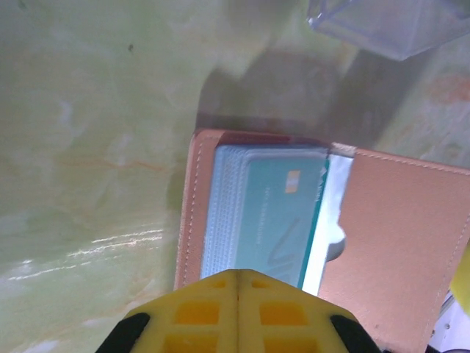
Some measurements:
Is the brown card holder near (405, 209) positioned on the left of my jaws? Answer in JSON.
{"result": false}

does the teal credit card near (266, 189) sit more than 0.03 m away from the gripper's straight-ahead line? Answer in JSON.
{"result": false}

